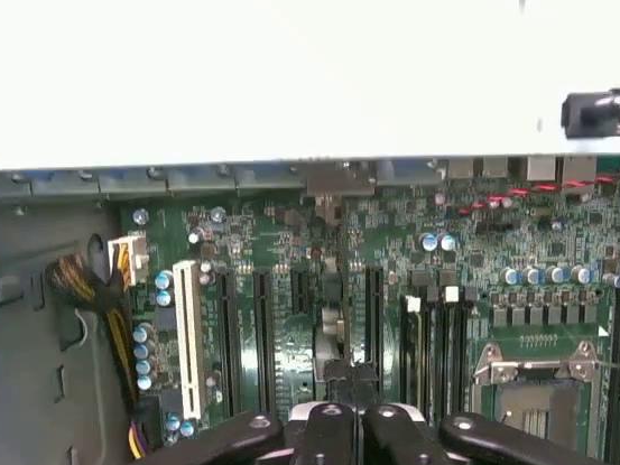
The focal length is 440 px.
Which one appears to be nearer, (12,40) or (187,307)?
(12,40)

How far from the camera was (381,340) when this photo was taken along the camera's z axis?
0.241m

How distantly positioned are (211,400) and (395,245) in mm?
136

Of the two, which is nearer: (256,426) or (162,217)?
(256,426)

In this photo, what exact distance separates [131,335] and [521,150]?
8.82 inches

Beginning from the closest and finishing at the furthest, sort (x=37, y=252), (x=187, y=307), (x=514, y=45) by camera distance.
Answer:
(x=514, y=45) < (x=37, y=252) < (x=187, y=307)

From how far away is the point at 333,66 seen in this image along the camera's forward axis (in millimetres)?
88

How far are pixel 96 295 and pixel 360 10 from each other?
0.151m

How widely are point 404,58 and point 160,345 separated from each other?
21.4cm

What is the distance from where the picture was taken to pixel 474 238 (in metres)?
0.242

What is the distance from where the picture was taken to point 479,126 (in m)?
0.089

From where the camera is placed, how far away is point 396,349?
24.7 cm

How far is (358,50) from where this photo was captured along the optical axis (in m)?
0.088

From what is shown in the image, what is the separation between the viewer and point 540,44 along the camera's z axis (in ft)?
0.288

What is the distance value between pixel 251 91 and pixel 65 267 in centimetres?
13.1

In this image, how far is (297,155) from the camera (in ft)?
0.293

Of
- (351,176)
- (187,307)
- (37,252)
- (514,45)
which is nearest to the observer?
(514,45)

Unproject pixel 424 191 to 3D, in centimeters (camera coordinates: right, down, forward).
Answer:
(6.2, -2.3, 23.9)

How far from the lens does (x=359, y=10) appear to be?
0.287ft

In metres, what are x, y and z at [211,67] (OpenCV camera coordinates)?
(-0.019, -0.032, 0.088)

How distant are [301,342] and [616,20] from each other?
0.203m

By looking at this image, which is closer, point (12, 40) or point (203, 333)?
point (12, 40)

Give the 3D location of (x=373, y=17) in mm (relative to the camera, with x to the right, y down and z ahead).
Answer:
(13, -42, 87)
